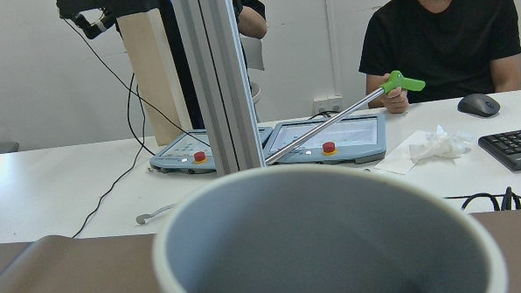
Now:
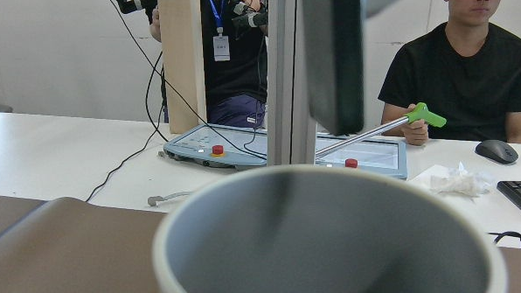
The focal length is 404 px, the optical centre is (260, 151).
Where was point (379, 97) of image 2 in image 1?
[360, 69]
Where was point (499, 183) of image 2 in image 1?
[480, 139]
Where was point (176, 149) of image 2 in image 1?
[161, 162]
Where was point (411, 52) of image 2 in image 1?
[382, 18]
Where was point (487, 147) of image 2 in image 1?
[468, 103]
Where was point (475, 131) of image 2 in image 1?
[460, 86]
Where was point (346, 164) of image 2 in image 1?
[324, 149]
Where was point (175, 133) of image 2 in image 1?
[162, 145]
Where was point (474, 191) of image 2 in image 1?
[453, 152]
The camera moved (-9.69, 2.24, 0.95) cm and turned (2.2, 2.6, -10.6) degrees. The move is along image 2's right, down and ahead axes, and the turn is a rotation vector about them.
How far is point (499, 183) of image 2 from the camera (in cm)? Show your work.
Match in image 1: (480, 139)
Lens distortion: small
Corrected for the turn = (480, 139) rotated by (-2.2, -2.6, 10.6) degrees = (454, 193)
Disparity in x = 454 - 499 = -45 px
Pixels from centre = 454 - 260 = 194 px
Depth = (focal length * move right - pixels from centre * move ahead) / disparity = (404 * (-9.69) - 194 * 0.95) / (-45) = (-3914.76 - 184.3) / (-45) = -4099.06 / (-45) = 91.1 cm
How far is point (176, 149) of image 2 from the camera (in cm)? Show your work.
Match in image 1: (161, 162)
Lens distortion: small
Corrected for the turn = (161, 162) rotated by (-2.2, -2.6, 10.6) degrees = (140, 157)
Disparity in x = 140 - 176 = -36 px
Pixels from centre = 140 - 260 = -120 px
Depth = (focal length * move right - pixels from centre * move ahead) / disparity = (404 * (-9.69) - (-120) * 0.95) / (-36) = (-3914.76 - (-114)) / (-36) = -3800.76 / (-36) = 105.6 cm
